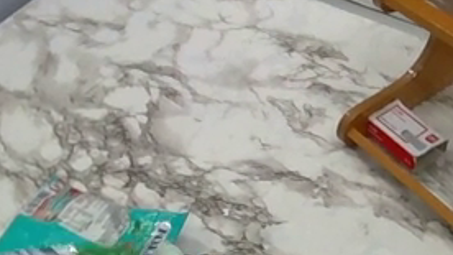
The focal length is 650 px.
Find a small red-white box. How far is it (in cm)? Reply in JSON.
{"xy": [396, 129], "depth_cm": 59.5}
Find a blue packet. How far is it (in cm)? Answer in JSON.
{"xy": [64, 214], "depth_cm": 57.4}
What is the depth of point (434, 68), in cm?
62.3
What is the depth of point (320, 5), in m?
0.77
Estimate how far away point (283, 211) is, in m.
0.59
